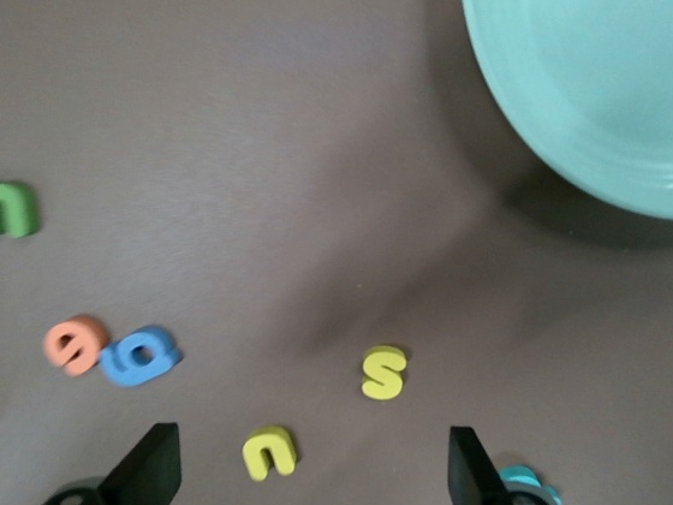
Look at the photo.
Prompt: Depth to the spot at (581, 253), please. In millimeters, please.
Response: 208

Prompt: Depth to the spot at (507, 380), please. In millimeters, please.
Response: 222

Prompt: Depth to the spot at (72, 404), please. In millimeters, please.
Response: 238

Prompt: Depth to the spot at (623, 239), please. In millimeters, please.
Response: 206

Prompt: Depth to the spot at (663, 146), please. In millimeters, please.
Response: 192

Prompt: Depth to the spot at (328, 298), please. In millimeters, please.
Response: 220

